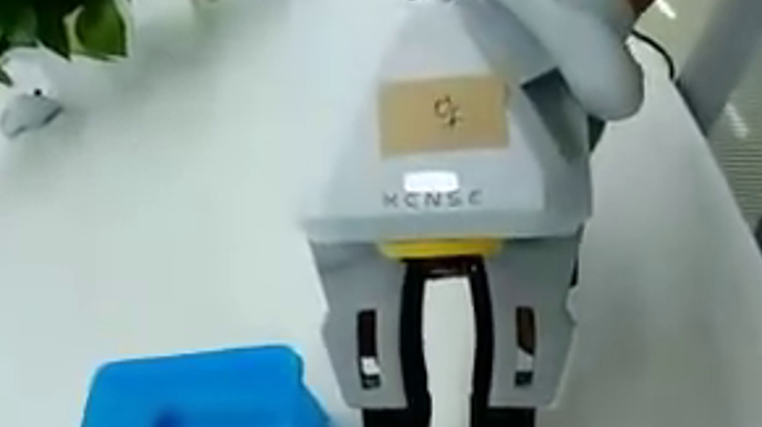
| longest side of the tan sticker | 2.4 cm |
